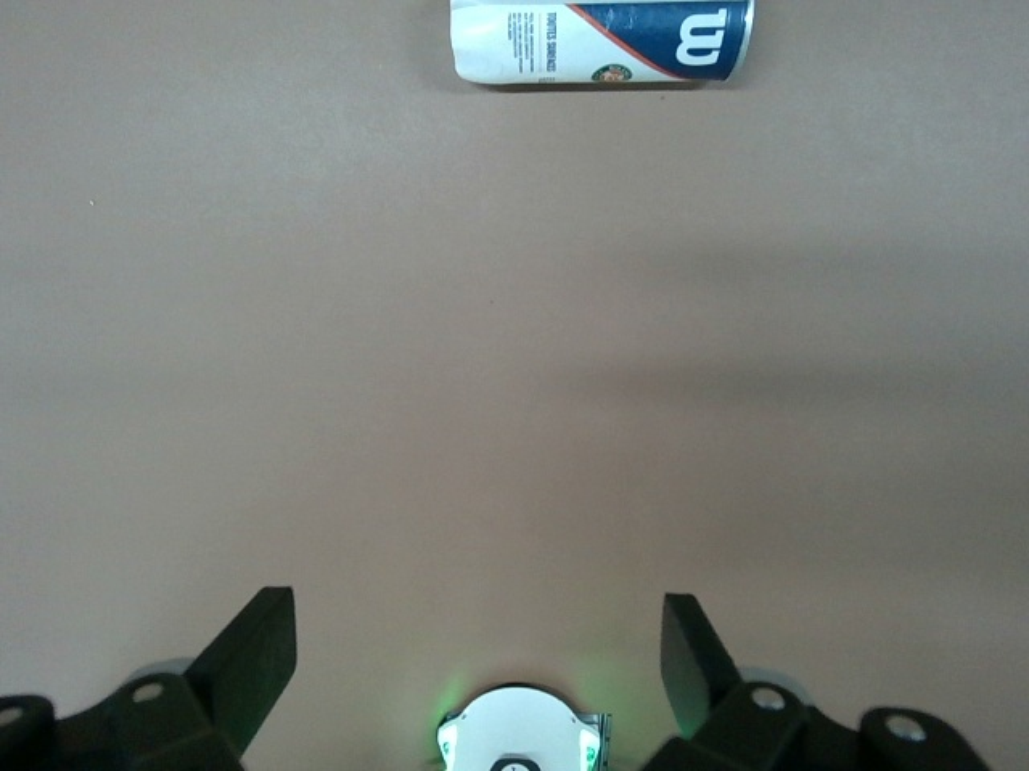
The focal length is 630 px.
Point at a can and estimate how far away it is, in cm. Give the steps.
Location: (508, 40)
Edge pixels: (452, 42), (748, 42)
Apparent size = 748 - 452 = 296 px
Actual size ~ 20.9 cm
Distance from the camera = focal length * actual size / apparent size = 630 * 20.9 / 296 = 44.5 cm
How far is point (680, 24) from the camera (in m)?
0.427
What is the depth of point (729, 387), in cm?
58.9
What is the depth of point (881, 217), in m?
0.535
